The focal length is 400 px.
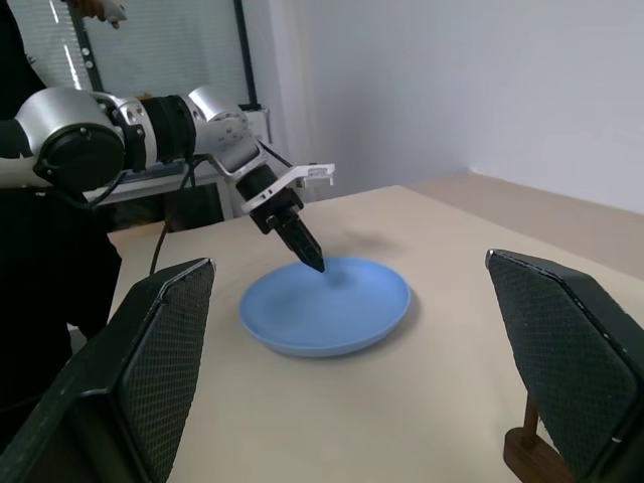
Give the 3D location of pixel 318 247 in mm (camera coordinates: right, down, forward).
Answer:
(2, 8, 497)

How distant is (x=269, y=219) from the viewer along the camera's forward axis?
47.8 centimetres

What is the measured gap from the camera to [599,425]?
63 mm

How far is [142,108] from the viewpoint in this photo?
0.381 m

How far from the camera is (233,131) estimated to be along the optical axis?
1.451ft

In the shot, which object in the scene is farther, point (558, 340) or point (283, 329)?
point (283, 329)

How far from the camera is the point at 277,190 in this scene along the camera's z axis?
478 millimetres

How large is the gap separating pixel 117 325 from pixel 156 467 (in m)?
0.025

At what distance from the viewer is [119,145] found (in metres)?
0.344

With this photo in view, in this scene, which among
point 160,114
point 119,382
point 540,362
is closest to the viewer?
point 119,382

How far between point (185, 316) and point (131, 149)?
1.122 ft

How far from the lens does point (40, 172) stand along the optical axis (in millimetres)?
316

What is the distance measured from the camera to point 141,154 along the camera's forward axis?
37.7cm

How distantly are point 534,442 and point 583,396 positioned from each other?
9.37 inches

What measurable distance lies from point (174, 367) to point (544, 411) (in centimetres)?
7.2

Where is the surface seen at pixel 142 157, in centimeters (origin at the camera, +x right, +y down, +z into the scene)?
(-16.8, -8.0, 37.8)

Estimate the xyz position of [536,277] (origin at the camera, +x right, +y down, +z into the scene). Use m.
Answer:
(0.044, 0.007, 0.080)

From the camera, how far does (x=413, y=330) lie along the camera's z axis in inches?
15.65

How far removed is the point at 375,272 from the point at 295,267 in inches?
4.21

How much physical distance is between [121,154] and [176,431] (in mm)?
334

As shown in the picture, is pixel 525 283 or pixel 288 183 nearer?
pixel 525 283

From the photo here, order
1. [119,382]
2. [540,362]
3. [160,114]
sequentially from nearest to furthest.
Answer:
1. [119,382]
2. [540,362]
3. [160,114]

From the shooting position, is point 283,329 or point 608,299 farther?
point 283,329
